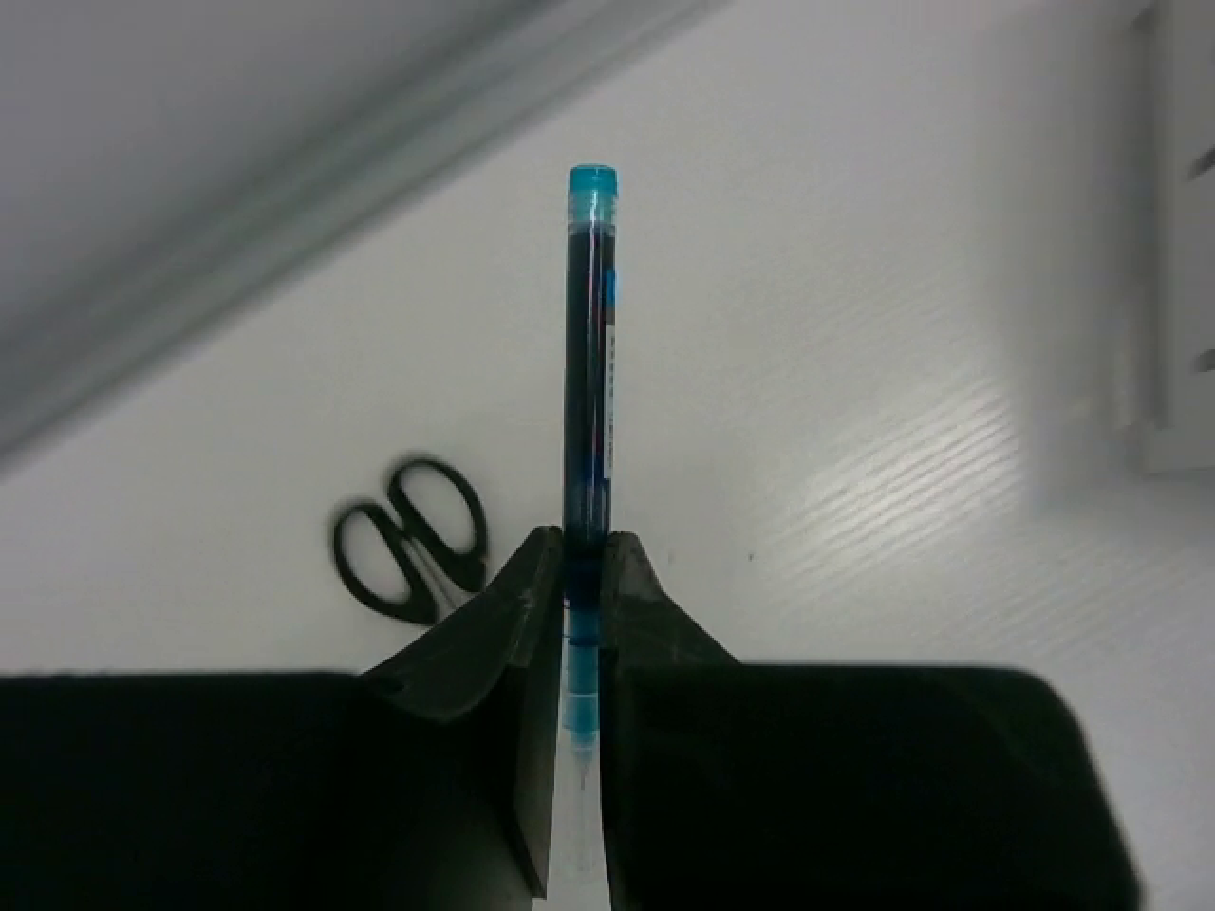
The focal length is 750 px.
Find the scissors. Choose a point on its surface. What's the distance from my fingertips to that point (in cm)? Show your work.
Where the fingertips would meet: pixel (583, 547), depth ≈ 14.9 cm
Scissors: pixel (411, 539), depth ≈ 29.6 cm
Forward = object depth − fingertip depth = 29.6 − 14.9 = 14.7 cm
Right of the fingertips ≈ -7.5 cm
Down from the fingertips ≈ 1.3 cm
Straight-line distance = √(forward² + right² + down²) = √(14.7² + (-7.5)² + 1.3²) = 16.6 cm
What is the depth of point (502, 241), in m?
0.306
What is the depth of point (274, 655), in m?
0.306
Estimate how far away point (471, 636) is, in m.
0.090
